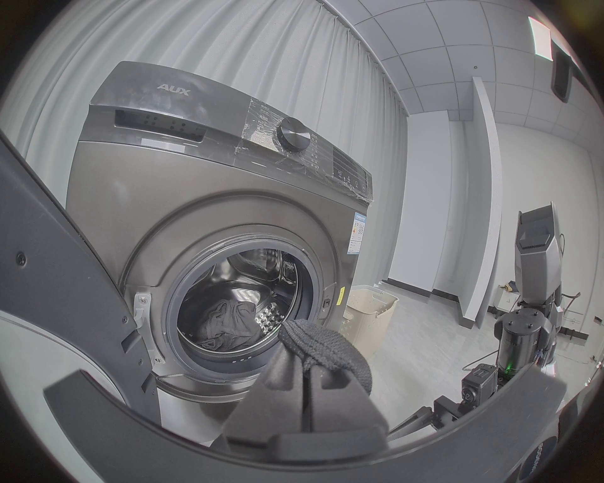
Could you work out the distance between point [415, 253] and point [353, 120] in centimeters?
194.7

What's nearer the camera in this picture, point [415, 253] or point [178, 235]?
point [178, 235]

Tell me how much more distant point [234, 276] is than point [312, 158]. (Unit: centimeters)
26.0

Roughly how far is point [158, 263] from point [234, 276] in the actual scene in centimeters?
38.6

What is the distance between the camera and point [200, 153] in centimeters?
17.3

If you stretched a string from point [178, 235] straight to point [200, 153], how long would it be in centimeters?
11.0

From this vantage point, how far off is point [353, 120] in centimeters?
117.7

